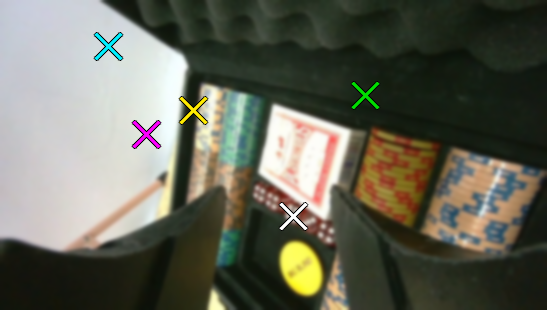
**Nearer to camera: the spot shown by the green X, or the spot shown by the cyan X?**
The spot shown by the green X.

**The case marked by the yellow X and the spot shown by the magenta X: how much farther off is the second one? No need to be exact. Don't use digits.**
Twelve centimetres.

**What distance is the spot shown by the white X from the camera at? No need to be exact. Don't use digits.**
Twenty-four centimetres.

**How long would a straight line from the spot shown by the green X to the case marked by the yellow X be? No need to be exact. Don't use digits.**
Twenty-one centimetres.

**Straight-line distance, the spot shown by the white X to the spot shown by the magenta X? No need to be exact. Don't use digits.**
Thirty centimetres.

